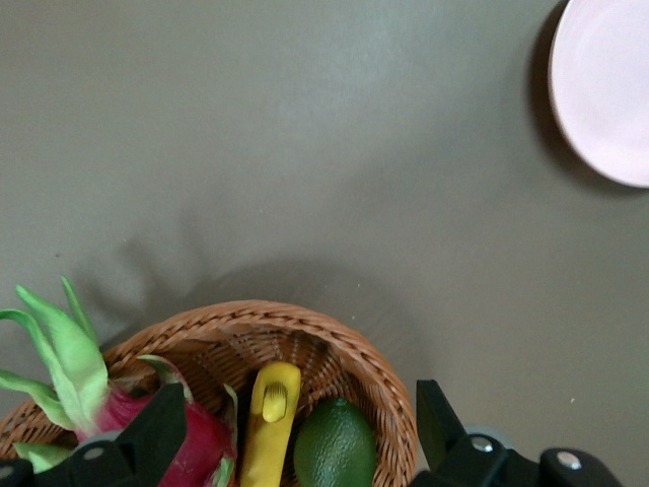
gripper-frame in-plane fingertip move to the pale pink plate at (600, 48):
Right 246 millimeters, then up 207 millimeters
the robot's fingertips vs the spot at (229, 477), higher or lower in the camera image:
Higher
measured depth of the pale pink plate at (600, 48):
332 millimeters
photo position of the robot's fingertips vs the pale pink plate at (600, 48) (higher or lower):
Lower
